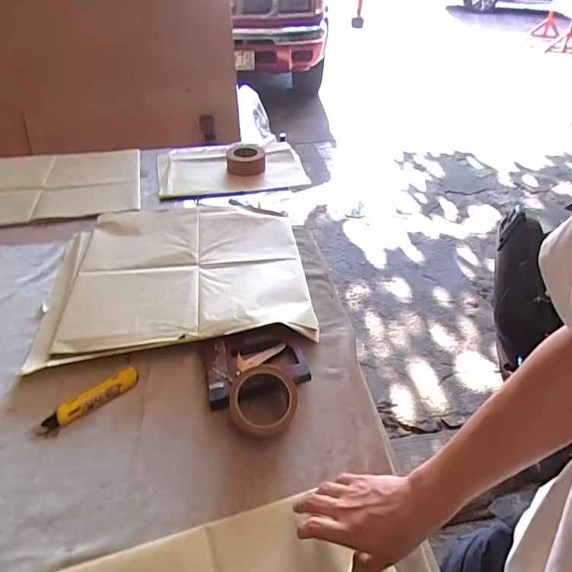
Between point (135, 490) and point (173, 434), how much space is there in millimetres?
89

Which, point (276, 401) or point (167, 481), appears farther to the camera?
point (276, 401)

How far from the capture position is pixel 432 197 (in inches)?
107.91

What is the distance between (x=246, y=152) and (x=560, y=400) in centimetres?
109.3

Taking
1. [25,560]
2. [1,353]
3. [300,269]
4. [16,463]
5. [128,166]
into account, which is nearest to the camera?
[25,560]

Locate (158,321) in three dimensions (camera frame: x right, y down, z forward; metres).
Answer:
(-0.226, 0.063, 0.786)

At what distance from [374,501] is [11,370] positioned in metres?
0.607

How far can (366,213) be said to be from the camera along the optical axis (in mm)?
2563

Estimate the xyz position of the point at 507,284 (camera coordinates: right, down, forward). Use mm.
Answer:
(689, -6, 1373)

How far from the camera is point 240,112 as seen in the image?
2250mm

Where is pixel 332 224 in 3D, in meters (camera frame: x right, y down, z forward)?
(0.258, -0.343, 2.477)

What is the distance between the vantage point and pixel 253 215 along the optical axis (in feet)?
3.473

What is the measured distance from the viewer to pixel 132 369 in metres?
0.708

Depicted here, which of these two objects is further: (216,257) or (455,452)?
(216,257)

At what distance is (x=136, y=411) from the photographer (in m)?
0.663

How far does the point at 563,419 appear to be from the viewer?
16.37 inches

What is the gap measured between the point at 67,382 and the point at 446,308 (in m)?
1.667

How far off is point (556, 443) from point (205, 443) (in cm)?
43.5

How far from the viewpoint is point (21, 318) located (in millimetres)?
814

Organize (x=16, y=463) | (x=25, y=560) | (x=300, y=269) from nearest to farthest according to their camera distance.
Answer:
(x=25, y=560) → (x=16, y=463) → (x=300, y=269)

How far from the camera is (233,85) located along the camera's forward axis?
7.085 feet

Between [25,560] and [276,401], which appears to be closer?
[25,560]

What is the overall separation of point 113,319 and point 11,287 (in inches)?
10.34
